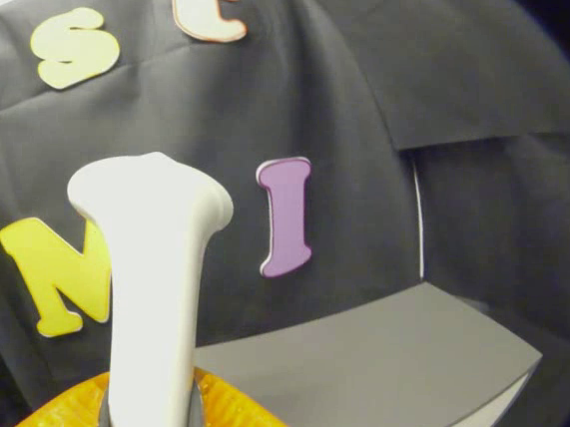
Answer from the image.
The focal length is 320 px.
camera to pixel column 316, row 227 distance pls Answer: roughly 74.3 cm
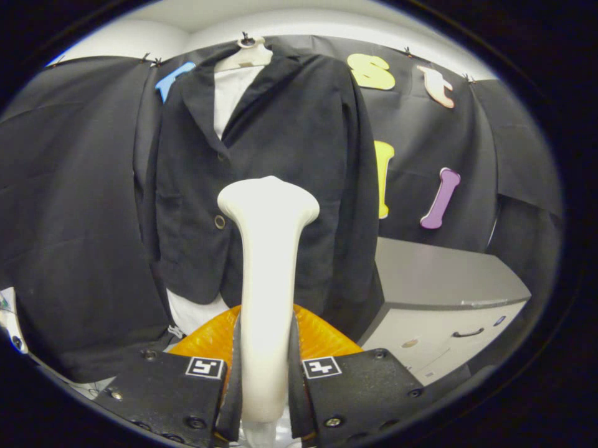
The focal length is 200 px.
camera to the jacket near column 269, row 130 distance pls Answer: roughly 28.2 cm
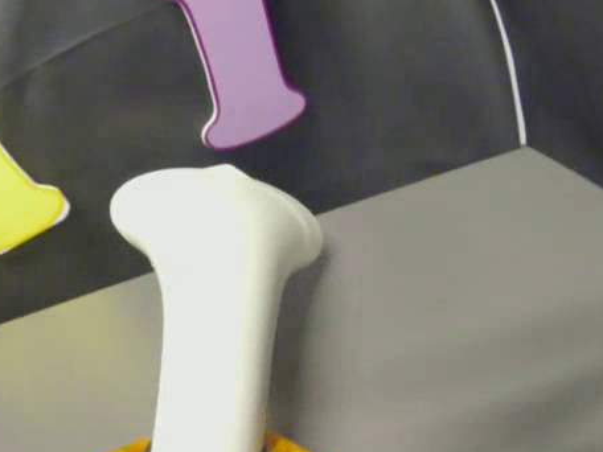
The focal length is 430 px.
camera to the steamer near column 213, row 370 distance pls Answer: roughly 11.7 cm
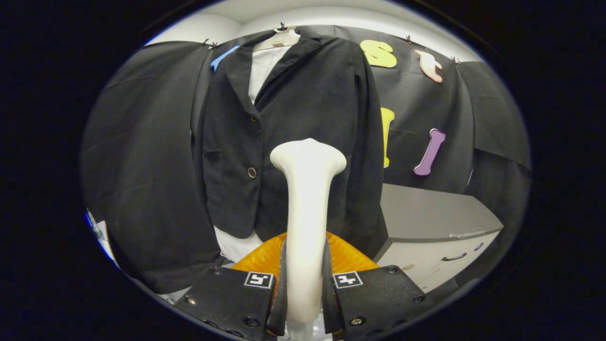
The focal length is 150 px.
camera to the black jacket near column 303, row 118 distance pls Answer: roughly 25.9 cm
